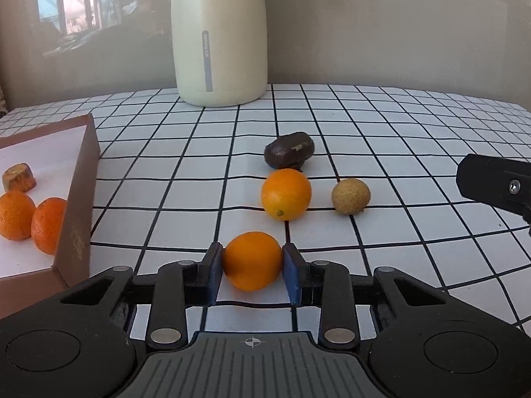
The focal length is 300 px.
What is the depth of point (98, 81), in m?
0.493
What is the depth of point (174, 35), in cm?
34.5
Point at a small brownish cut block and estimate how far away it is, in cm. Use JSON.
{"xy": [18, 177], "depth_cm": 21.2}
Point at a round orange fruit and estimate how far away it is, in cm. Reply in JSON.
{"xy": [252, 258], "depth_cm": 13.1}
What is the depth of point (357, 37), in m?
0.437
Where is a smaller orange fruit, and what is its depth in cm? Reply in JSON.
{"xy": [49, 213], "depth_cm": 15.5}
